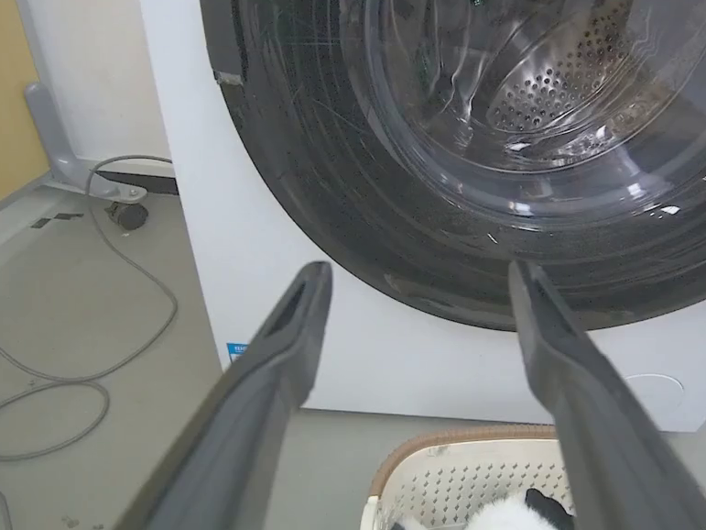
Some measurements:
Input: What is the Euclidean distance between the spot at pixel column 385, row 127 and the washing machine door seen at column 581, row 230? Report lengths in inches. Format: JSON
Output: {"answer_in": 7.5}
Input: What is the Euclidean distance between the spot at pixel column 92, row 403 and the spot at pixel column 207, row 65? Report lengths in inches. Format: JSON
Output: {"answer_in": 19.8}
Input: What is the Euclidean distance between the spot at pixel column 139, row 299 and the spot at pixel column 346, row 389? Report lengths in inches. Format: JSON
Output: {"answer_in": 16.8}
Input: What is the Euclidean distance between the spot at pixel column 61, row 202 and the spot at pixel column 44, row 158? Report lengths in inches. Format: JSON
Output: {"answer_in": 4.3}
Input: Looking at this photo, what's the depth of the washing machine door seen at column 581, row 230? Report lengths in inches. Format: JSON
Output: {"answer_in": 14.5}
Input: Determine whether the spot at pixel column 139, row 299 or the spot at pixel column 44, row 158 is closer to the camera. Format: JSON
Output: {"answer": "spot at pixel column 139, row 299"}
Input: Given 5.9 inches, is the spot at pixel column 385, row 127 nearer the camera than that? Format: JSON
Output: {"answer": false}
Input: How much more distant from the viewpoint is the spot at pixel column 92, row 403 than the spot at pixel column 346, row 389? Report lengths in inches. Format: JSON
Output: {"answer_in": 3.9}
